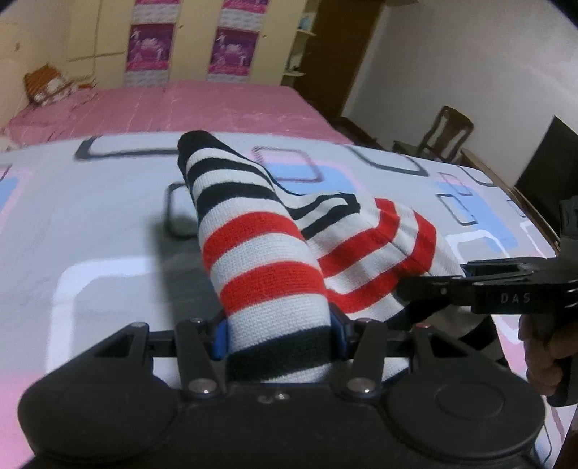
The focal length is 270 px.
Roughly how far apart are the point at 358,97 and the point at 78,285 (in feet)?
12.170

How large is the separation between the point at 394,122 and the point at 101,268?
10.335 ft

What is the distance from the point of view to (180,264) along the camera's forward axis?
9.87 inches

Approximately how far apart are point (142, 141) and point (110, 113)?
1.071 meters

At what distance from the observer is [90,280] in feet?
0.671

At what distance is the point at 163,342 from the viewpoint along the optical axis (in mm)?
89

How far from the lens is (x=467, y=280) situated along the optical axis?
0.144 metres

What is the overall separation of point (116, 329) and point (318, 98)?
3435mm

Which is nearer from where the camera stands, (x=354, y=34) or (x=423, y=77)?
(x=423, y=77)

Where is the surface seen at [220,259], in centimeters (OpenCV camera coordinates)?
(-3.2, 0.7, 13.5)

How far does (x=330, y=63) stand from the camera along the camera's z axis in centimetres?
264.7

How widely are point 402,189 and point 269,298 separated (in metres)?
0.493

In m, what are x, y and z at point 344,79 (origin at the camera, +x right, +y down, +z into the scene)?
(0.783, -2.106, 2.889)

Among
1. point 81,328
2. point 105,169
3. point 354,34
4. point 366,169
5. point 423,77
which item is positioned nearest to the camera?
point 81,328

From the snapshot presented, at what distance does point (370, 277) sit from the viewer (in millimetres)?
199

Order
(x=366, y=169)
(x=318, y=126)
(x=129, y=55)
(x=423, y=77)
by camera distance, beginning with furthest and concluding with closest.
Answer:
(x=423, y=77)
(x=129, y=55)
(x=318, y=126)
(x=366, y=169)

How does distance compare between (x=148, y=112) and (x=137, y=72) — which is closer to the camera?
(x=148, y=112)

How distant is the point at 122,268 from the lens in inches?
8.92

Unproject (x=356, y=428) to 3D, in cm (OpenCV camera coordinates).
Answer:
(1.6, 4.0, 4.7)

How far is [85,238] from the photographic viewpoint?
23.4cm

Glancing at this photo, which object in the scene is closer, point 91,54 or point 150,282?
point 150,282

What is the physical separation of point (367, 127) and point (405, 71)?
0.925 m

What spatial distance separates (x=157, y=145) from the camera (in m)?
0.396
